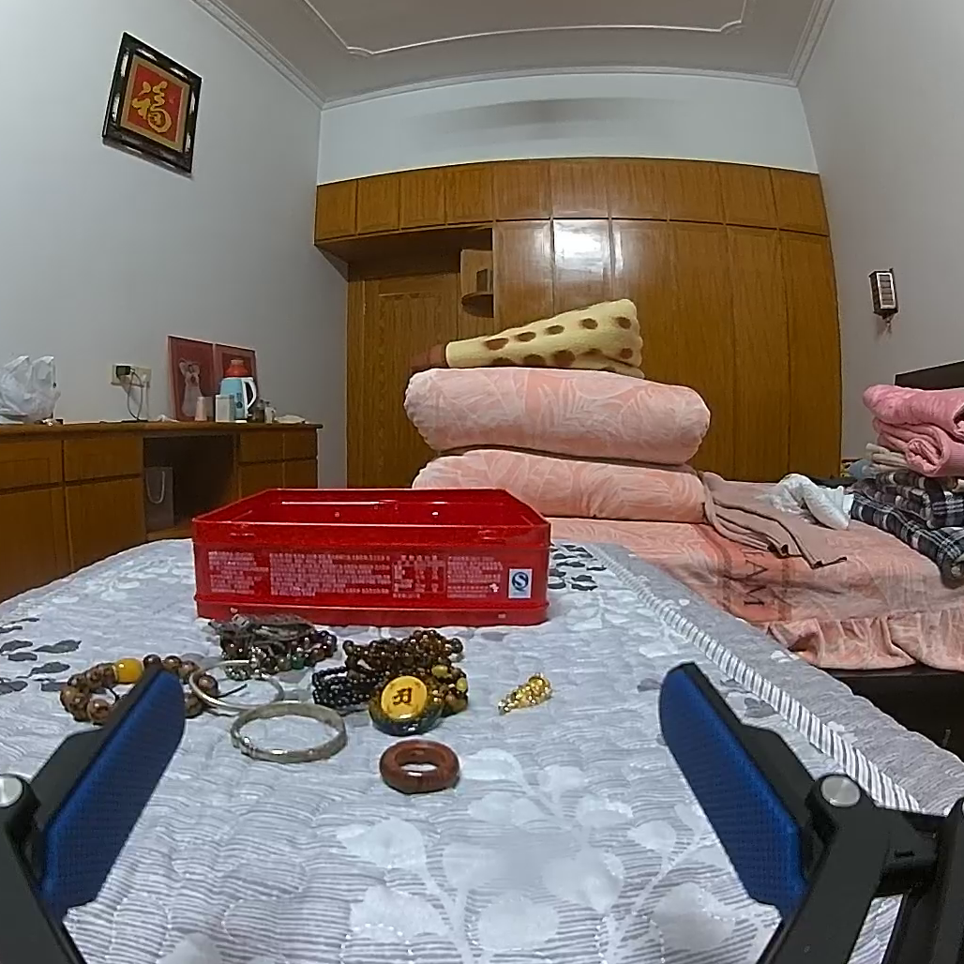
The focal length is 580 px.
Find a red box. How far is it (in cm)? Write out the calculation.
Pixel: (324, 556)
Edge pixels: (195, 557), (548, 557)
Span in the image = 548 − 195 = 353 px
Actual span ≈ 23.5 cm
Distance = focal length × actual span / span in the image = 580 × 23.5 / 353 = 38.6 cm
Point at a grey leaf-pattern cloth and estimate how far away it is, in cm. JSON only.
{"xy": [538, 937], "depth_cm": 11.4}
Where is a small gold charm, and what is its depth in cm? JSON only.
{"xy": [527, 696], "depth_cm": 26.1}
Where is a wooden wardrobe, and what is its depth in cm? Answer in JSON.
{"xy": [720, 255], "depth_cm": 299.9}
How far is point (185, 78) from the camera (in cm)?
227.7
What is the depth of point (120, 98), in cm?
193.0
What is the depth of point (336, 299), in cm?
419.2
